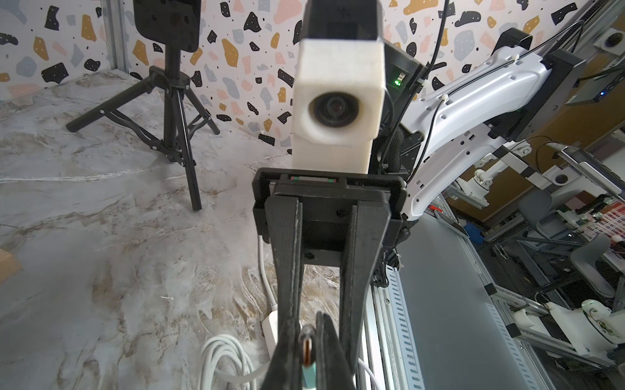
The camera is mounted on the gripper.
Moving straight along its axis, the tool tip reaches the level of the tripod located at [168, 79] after 35.2 cm.
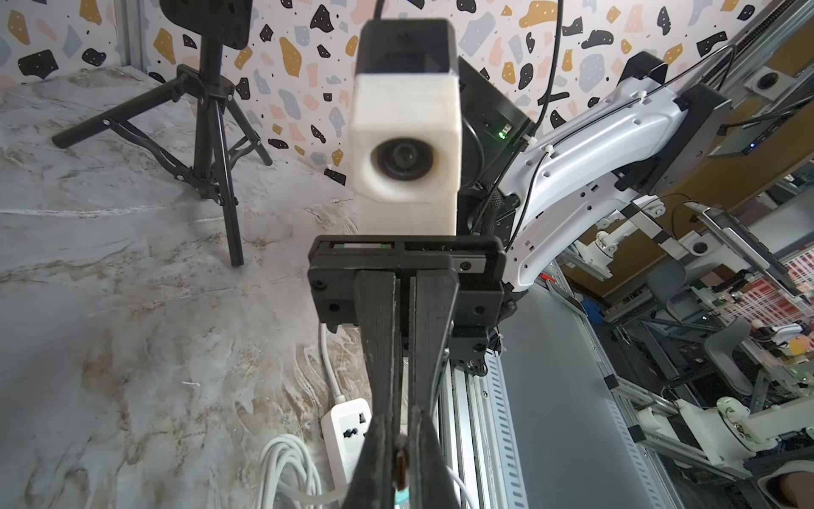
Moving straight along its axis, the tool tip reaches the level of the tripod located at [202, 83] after 34.1 cm.
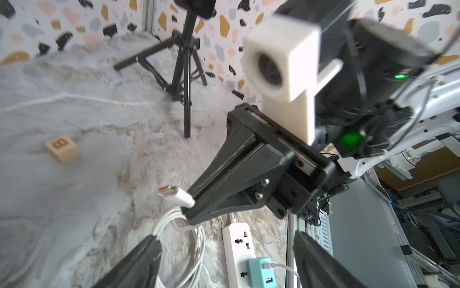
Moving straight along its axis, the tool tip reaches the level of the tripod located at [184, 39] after 37.9 cm.
